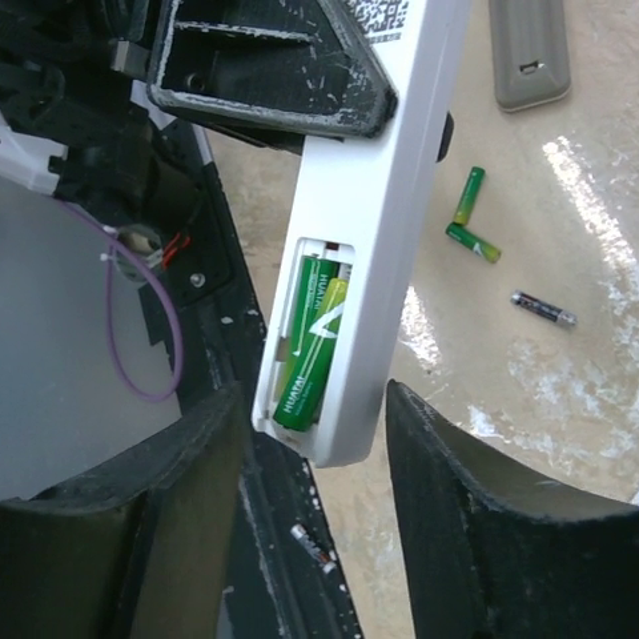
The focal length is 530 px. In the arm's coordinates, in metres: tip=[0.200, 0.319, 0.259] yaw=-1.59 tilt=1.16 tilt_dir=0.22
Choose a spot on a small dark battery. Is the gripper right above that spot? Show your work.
Small dark battery: at (534, 305)
Spot straight below the gripper: (313, 390)
Offset right in the picture ≈ 0.037 m
Offset up in the picture ≈ 0.075 m
Picture right, in the arm's axes = (cos(yaw), sin(yaw)) = (cos(-1.59), sin(-1.59)) = (-0.019, -1.000)
Picture up, in the arm's axes = (-sin(yaw), cos(yaw)) = (1.000, -0.019)
Move = offset right × picture right + offset up × picture up = 0.037 × (-0.019, -1.000) + 0.075 × (1.000, -0.019) = (0.074, -0.038) m
Target = tip + move = (0.200, 0.319) + (0.074, -0.038) = (0.274, 0.281) m
Length of the move = √(0.074² + (-0.038)²) = 0.083 m
Lined up (within 0.02 m)? 0.083 ≥ 0.02, so no
